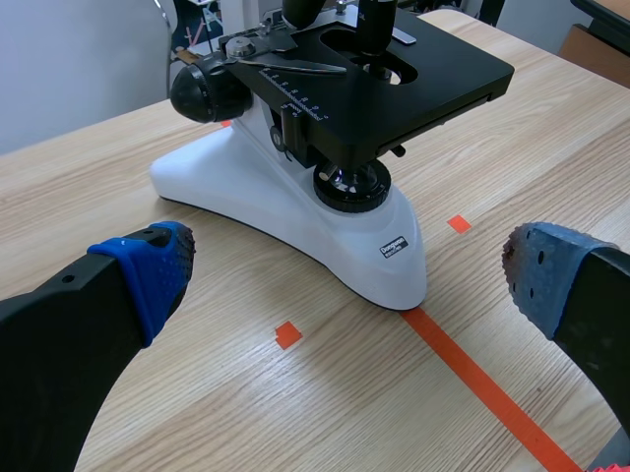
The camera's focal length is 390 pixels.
1. Which one is farther, camera-wise: the point at (425, 88) or the point at (109, 335)? Reply in plain English.
Farther: the point at (425, 88)
2. Quick sanity check: the point at (558, 397) more than 20 inches out from the camera? Answer yes or no.
no
3. Along the viewing direction, how far away is the point at (12, 254), in inches? Reply in plain English.
It's about 14.7 inches away.
4. How far is the point at (481, 190) located from the point at (558, 397), in inches? Reply in plain English.
Close to 9.0 inches.
5. Please estimate how far the point at (109, 335) lies from the point at (409, 20). Give it in inches. Reply in plain English.
Around 11.4 inches, point to point.
6. Could you check if the point at (481, 190) is closer to the camera than 7.7 inches? Answer yes or no.
no
7. Straight-line distance, the point at (604, 442) to the point at (12, 254), in inches? Reply in plain English.
Approximately 21.0 inches.
8. How far away does the point at (604, 442) sit from the point where this was shot, in inches? Reply in plain English.
11.0 inches from the camera.
